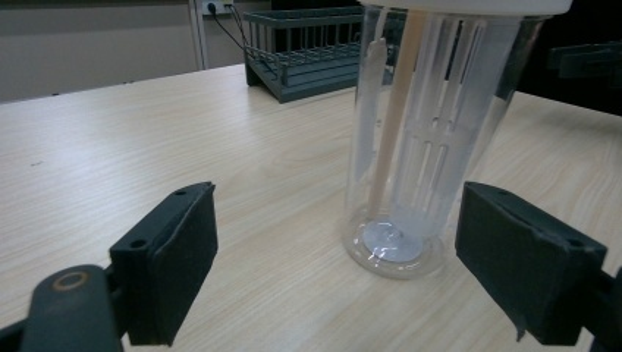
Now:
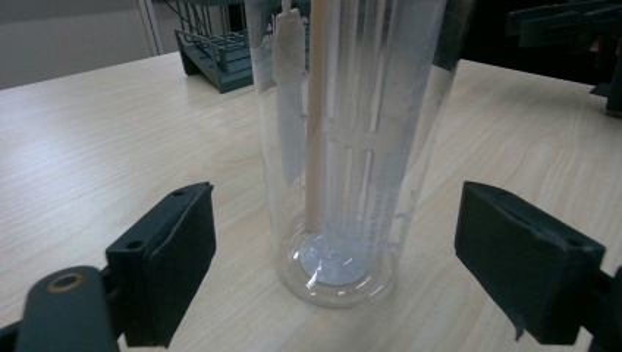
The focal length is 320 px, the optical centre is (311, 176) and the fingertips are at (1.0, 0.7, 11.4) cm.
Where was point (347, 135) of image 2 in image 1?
[428, 133]
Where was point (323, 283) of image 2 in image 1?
[383, 260]
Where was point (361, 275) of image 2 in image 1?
[416, 256]
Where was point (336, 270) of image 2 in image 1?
[395, 250]
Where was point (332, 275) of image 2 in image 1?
[391, 253]
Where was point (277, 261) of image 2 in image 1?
[345, 239]
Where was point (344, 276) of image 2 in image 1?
[401, 255]
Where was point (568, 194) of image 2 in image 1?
[602, 210]
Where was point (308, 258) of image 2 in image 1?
[370, 240]
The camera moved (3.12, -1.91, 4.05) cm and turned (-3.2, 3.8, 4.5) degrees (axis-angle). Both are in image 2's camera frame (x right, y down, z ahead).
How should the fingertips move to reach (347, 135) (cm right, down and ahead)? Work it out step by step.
In image 1: (428, 133)
Lens distortion: small
Corrected for the turn = (428, 133) rotated by (3.2, -3.8, -4.5) degrees = (401, 108)
Shift in x = 401 - 347 = 54 px
Pixels from centre = 401 - 311 = 90 px
Depth = (focal length * move right - pixels from centre * move ahead) / shift = (320 * 3.12 - 90 * 4.05) / 54 = (998.4 - 364.5) / 54 = 633.9 / 54 = 11.7 cm
Right of the camera = (x - centre x) * depth / focal length = (347 - 311) * 11.7 / 320 = 1.3 cm
Down from the camera = (y - centre y) * depth / focal length = (135 - 176) * 11.7 / 320 = -1.5 cm
From the fingertips = (right, down, depth) - fingertips = (1.3, -1.5, 11.7) - (1.0, 0.7, 11.4) = (0.3, -2.2, 0.3) cm
Between the fingers? no
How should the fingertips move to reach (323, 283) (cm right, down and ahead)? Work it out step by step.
In image 1: (383, 260)
Lens distortion: small
Corrected for the turn = (383, 260) rotated by (3.2, -3.8, -4.5) degrees = (366, 235)
Shift in y = 235 - 283 = -48 px
Pixels from centre = 235 - 176 = 59 px
Depth = (focal length * move down - pixels from centre * move ahead) / shift = (320 * (-1.91) - 59 * 4.05) / (-48) = (-611.2 - 238.95) / (-48) = -850.15 / (-48) = 17.7 cm
Right of the camera = (x - centre x) * depth / focal length = (323 - 311) * 17.7 / 320 = 0.7 cm
Down from the camera = (y - centre y) * depth / focal length = (283 - 176) * 17.7 / 320 = 5.9 cm
From the fingertips = (right, down, depth) - fingertips = (0.7, 5.9, 17.7) - (1.0, 0.7, 11.4) = (-0.3, 5.2, 6.3) cm
Between the fingers? no
